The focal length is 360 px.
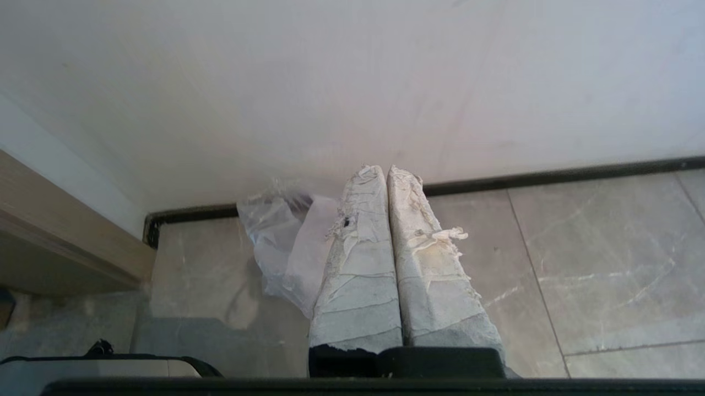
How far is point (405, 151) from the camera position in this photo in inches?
27.15

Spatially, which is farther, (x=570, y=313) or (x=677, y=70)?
(x=570, y=313)

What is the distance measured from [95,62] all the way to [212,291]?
48.0cm

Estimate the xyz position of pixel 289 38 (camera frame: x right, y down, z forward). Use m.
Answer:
(-0.079, -0.206, 0.445)

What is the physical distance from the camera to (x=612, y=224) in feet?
2.607

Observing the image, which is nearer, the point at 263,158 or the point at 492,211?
the point at 263,158

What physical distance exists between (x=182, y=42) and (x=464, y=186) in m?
0.641

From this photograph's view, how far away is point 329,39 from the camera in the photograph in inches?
17.80

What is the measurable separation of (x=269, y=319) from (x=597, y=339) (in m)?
0.648

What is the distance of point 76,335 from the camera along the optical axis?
2.356ft

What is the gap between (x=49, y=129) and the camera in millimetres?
546

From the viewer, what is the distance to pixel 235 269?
0.774 m

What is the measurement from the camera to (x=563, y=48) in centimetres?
50.1

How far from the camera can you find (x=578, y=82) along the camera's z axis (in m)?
0.566

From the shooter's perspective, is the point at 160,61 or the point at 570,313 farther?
the point at 570,313

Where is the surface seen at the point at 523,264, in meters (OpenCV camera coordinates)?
(0.366, 0.134, 0.754)

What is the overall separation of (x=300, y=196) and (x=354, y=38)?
28.9 cm
